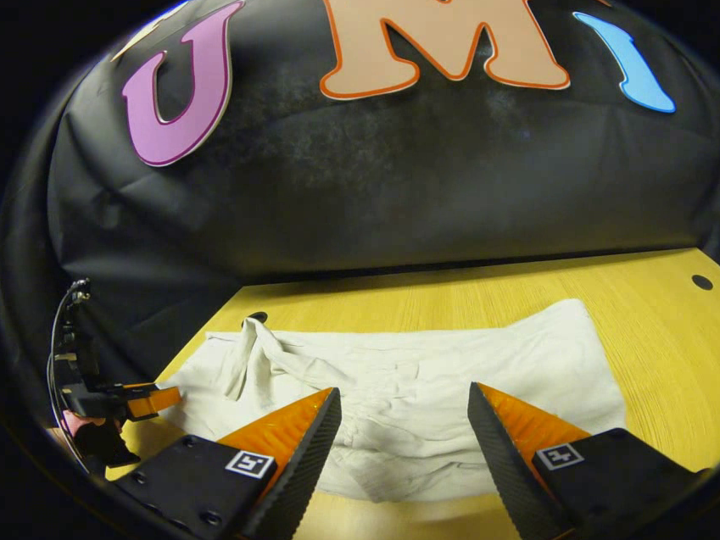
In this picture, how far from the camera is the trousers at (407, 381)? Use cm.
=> approx. 27 cm
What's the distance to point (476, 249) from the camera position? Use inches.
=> approx. 16 in
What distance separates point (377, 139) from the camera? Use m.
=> approx. 0.32 m
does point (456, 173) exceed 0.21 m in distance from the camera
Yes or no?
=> yes
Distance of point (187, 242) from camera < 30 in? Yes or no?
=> yes
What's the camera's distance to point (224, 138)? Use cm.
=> approx. 32 cm
